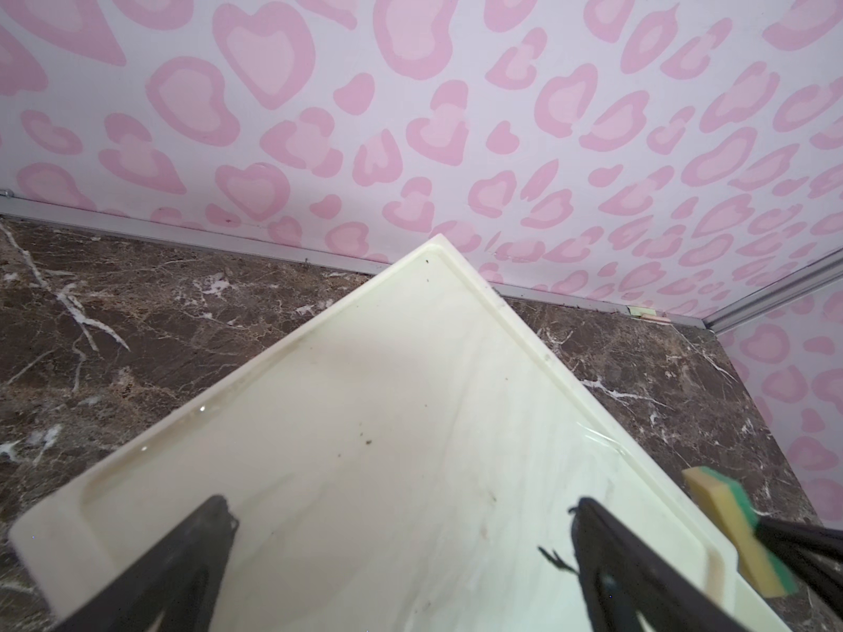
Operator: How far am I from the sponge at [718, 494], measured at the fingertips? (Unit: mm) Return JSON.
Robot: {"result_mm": 317}
